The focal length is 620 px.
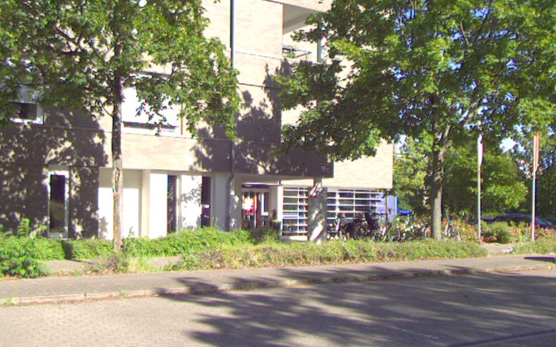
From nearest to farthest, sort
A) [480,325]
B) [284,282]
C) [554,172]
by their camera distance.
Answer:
[480,325], [284,282], [554,172]

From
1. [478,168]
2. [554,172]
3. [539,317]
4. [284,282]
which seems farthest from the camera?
[554,172]

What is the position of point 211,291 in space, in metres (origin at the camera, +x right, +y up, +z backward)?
(-1.07, -1.83, -9.84)

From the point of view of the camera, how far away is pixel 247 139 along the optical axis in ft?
68.1

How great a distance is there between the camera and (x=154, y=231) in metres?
18.9

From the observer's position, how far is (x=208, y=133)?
19.9 meters

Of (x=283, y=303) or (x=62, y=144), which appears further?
(x=62, y=144)

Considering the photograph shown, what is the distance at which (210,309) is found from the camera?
8.38m

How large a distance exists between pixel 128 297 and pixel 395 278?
5.45 meters

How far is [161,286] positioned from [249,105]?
1153 centimetres

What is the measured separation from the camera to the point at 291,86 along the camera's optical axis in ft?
56.1

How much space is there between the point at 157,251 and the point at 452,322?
343 inches

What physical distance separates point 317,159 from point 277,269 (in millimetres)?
10718

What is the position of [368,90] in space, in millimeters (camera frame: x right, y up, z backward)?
(2451, 2200, -17804)

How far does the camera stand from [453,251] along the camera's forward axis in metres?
17.1

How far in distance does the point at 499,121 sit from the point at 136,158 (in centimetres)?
1180

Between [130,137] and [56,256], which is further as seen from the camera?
[130,137]

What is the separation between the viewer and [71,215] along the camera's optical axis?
17111mm

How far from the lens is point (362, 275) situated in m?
12.7

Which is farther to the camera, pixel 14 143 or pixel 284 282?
pixel 14 143

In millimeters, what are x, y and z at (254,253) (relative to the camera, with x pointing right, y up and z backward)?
(-539, -1716, -13758)

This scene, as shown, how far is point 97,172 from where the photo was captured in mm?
18546

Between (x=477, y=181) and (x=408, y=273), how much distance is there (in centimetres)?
1619
